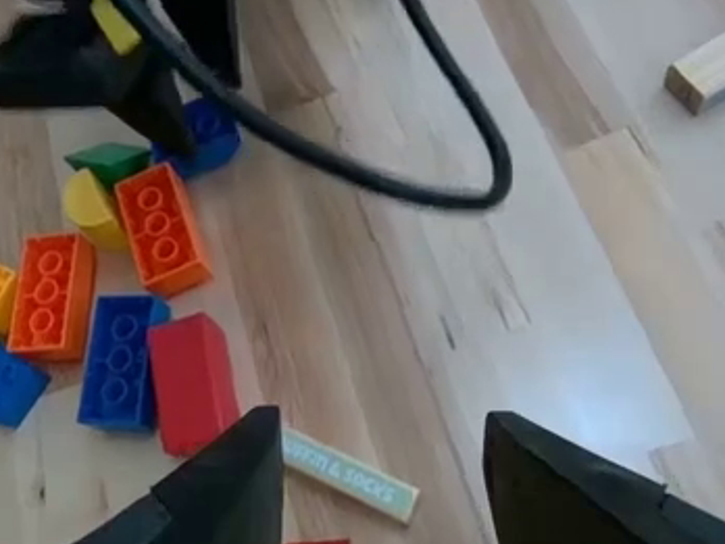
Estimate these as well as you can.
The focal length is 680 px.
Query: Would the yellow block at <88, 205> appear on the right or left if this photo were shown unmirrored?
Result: left
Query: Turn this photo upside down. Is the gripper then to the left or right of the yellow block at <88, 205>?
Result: left
